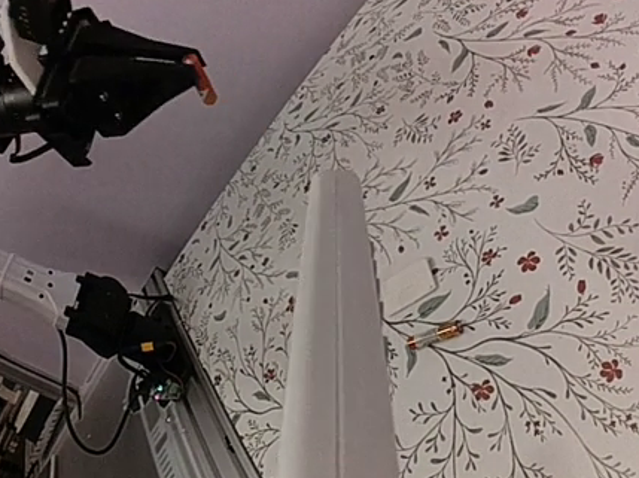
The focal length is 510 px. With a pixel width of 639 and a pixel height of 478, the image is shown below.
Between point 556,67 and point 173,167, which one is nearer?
point 556,67

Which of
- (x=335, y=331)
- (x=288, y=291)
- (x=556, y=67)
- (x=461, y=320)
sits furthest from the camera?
(x=288, y=291)

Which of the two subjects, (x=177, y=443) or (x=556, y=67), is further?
(x=177, y=443)

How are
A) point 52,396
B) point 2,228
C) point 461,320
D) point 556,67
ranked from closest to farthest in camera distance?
point 461,320 < point 556,67 < point 2,228 < point 52,396

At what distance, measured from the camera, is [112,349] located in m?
0.60

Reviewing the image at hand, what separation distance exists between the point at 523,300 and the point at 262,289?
1.056 ft

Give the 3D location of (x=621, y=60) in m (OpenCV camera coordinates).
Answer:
(0.252, -0.150, 0.355)

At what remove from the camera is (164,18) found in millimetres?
731

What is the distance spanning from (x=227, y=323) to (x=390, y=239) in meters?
0.24

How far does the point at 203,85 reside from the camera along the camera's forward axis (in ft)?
1.02

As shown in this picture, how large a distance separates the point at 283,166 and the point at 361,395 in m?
0.64

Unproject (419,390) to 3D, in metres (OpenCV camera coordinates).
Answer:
(0.072, 0.110, 0.354)

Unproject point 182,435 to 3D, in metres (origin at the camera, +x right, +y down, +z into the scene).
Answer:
(-0.158, 0.225, 0.540)

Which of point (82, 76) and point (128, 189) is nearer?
point (82, 76)

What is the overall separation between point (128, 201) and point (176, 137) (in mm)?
132

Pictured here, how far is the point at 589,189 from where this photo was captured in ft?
1.08

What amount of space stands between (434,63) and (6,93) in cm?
44.9

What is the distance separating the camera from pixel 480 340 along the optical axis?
337mm

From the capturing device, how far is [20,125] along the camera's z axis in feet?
1.03

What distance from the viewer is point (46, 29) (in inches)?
10.11

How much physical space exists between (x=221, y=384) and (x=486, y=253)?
32.4cm

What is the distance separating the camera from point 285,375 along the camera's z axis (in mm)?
470

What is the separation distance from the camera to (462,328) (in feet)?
1.16
